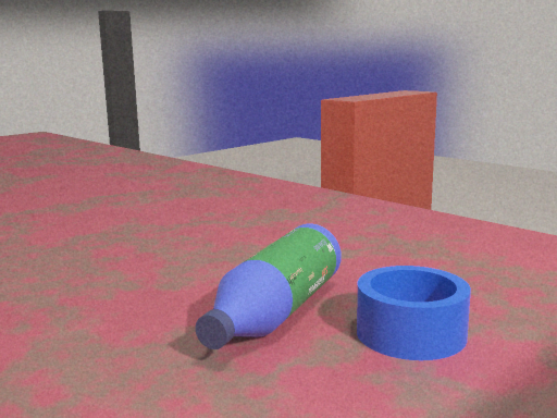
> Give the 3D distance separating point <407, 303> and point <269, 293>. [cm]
11.8 cm.
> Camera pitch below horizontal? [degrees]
15°.
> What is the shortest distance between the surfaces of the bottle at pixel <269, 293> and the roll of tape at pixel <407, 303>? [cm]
4.9 cm.
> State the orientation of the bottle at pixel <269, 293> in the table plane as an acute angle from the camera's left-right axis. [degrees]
64°.
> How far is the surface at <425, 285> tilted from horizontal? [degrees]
90°.
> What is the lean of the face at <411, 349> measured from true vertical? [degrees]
0°.
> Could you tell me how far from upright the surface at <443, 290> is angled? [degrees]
0°.
